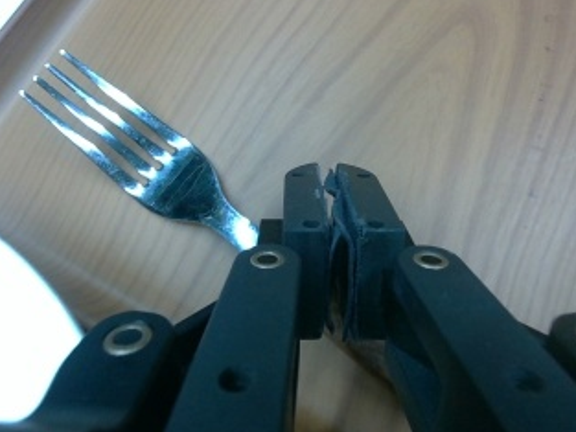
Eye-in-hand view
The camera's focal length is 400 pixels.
I'd like the distance from the camera to the silver fork at (127, 153). Reply in plain English.
=> The silver fork at (127, 153) sits about 131 mm away.
